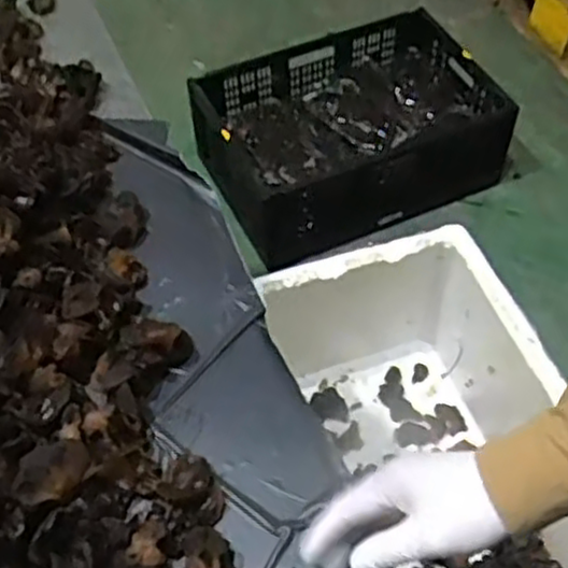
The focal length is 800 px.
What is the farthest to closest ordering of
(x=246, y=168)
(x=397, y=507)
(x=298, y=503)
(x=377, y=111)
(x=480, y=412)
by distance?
1. (x=377, y=111)
2. (x=246, y=168)
3. (x=480, y=412)
4. (x=298, y=503)
5. (x=397, y=507)

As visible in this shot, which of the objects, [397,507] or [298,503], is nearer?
[397,507]

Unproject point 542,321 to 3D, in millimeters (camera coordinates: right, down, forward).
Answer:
(563, 81, 1725)

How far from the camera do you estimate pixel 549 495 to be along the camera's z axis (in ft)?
1.375

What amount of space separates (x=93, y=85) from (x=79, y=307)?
11.38 inches

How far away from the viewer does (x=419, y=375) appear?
47.60 inches

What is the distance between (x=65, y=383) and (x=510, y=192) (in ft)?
5.039

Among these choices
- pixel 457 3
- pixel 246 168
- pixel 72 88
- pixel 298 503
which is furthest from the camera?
pixel 457 3

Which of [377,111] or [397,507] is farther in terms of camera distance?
[377,111]

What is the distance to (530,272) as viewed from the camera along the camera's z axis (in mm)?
1767

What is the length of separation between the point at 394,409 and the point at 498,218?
82.8 centimetres

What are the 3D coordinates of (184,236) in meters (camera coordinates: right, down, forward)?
(-0.088, -0.042, 0.721)

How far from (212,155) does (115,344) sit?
1.178m

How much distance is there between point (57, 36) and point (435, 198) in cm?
111.4

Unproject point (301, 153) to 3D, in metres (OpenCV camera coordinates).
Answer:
(0.040, -0.288, 1.807)

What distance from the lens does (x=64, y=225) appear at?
0.698 meters

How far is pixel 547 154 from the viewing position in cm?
203.9

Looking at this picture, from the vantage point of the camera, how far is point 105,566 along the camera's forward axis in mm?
526

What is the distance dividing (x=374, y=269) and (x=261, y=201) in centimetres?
63.3

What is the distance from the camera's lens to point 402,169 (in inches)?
71.29

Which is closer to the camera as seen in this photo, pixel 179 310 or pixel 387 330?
pixel 179 310

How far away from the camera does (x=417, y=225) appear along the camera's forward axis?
1836 mm

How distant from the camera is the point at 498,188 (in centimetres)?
191.8
